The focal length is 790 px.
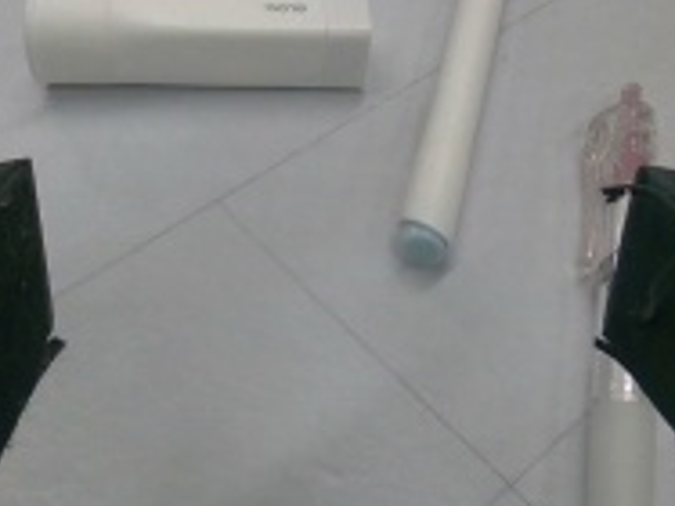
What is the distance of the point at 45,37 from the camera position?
0.662 feet

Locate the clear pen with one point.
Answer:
[615,449]

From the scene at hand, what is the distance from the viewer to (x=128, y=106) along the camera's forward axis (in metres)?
0.21

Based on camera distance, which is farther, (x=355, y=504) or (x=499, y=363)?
(x=499, y=363)

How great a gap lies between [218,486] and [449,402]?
0.05 m

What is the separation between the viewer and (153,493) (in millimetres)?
146

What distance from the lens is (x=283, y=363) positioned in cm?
16.5

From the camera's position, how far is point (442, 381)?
164mm

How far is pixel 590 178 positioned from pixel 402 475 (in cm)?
9.3

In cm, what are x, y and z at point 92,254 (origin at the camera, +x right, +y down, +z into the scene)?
(-5.8, 0.0, 18.0)

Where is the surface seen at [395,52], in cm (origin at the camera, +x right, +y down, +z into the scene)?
(1.6, -5.7, 22.9)

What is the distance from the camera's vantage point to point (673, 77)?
0.23 m

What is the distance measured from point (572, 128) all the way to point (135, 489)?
0.466ft

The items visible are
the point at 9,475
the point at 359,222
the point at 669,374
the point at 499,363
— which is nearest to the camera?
the point at 669,374

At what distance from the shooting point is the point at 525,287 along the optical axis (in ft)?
0.59

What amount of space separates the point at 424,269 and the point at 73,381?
8.1 cm

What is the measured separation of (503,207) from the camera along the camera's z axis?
0.636 feet

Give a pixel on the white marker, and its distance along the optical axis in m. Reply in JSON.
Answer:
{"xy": [456, 77], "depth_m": 0.211}

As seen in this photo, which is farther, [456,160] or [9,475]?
[456,160]
